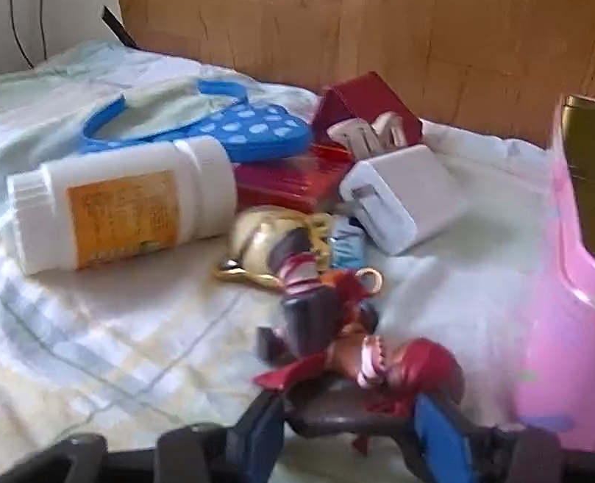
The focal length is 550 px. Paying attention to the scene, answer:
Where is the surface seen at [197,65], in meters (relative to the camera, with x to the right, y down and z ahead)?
(-0.115, -0.199, 0.593)

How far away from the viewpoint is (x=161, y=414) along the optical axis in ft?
0.615

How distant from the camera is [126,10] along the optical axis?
600 millimetres

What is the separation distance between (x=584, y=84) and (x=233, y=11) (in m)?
0.344

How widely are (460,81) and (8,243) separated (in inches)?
14.67

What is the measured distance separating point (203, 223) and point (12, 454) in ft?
0.474

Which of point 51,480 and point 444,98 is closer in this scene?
point 51,480

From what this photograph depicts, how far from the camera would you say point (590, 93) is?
396mm

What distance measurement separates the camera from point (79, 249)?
0.237m

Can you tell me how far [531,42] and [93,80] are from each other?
1.601 feet

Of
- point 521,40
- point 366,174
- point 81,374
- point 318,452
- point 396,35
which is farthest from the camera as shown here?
point 396,35

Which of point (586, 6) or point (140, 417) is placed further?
point (586, 6)

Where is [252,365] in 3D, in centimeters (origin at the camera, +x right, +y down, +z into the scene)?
(-1.8, 4.9, 21.3)

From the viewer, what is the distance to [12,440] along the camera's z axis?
0.165 m

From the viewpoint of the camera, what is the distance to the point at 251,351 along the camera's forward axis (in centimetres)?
21.9

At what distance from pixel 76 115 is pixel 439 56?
31.7 cm

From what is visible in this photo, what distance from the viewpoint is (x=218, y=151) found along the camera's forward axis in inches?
10.67

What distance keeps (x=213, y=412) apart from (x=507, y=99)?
1.214 ft

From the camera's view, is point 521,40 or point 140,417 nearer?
point 140,417

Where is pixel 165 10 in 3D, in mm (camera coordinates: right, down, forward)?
(-154, -261, 571)

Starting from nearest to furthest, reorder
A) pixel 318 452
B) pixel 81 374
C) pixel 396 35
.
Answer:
pixel 318 452 < pixel 81 374 < pixel 396 35

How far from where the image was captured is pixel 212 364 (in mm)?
214

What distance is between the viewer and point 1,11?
710 mm
